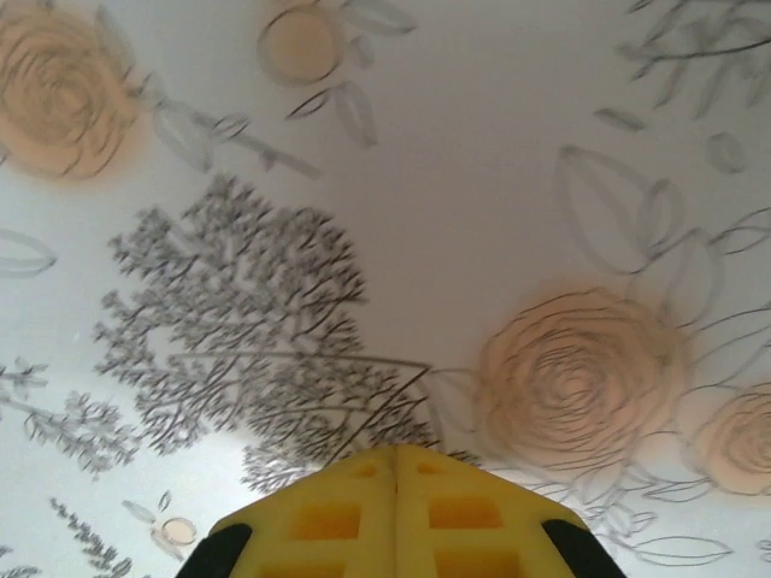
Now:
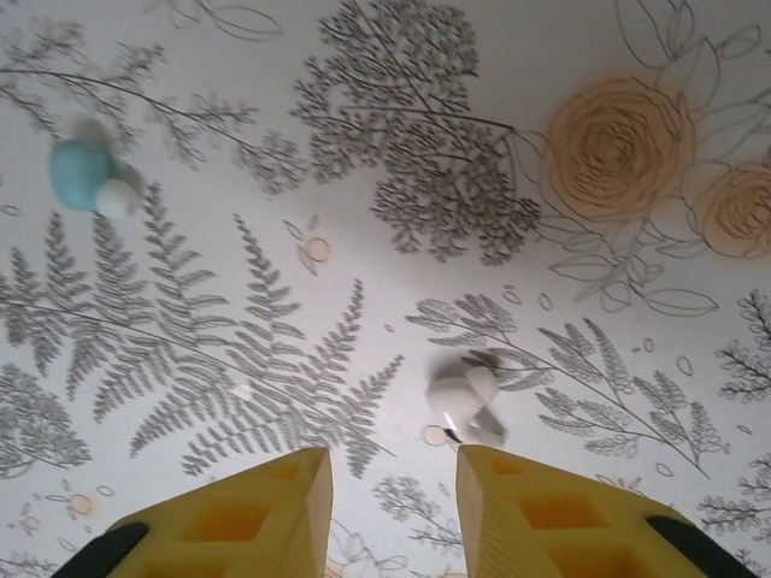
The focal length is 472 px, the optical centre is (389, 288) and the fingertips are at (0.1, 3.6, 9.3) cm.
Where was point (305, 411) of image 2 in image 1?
out of view
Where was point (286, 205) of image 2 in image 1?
[120, 483]
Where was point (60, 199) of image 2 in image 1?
out of view
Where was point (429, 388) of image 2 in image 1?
out of view
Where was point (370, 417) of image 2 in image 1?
out of view
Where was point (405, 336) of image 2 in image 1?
out of view
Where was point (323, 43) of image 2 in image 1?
[123, 274]
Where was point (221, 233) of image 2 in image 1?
[34, 522]
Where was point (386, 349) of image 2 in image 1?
out of view
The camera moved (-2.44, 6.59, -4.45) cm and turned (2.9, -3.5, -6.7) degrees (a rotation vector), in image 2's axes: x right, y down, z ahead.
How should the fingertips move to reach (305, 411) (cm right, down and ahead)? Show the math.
In image 1: out of view, so can't triangulate
Estimated depth ≈ 16.3 cm
Right of the camera = (x - centre x) × depth / focal length = (305 - 389) × 16.3 / 472 = -2.9 cm
Down from the camera = (y - centre y) × depth / focal length = (411 - 288) × 16.3 / 472 = 4.2 cm
From the fingertips = (right, down, depth) - fingertips = (-2.9, 4.2, 16.3) - (0.1, 3.6, 9.3) = (-3.0, 0.6, 7.0) cm
Would closing now pinch that exact spot? no
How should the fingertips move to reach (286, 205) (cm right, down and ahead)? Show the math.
In image 1: (120, 483)
Lens distortion: small
Without the rotation = (120, 483) rotated by (-2.9, 3.5, 6.7) degrees = (130, 473)
Shift in y = 473 - 205 = 268 px
Pixels from centre = 473 - 288 = 185 px
Depth = (focal length × move down - pixels from centre × move ahead) / shift = (472 × 6.59 - 185 × (-4.45)) / 268 = (3110.48 - (-823.25)) / 268 = 3933.73 / 268 = 14.7 cm
Right of the camera = (x - centre x) × depth / focal length = (286 - 389) × 14.7 / 472 = -3.2 cm
Down from the camera = (y - centre y) × depth / focal length = (205 - 288) × 14.7 / 472 = -2.6 cm
From the fingertips = (right, down, depth) - fingertips = (-3.2, -2.6, 14.7) - (0.1, 3.6, 9.3) = (-3.3, -6.2, 5.4) cm
Would closing now pinch that exact spot? no
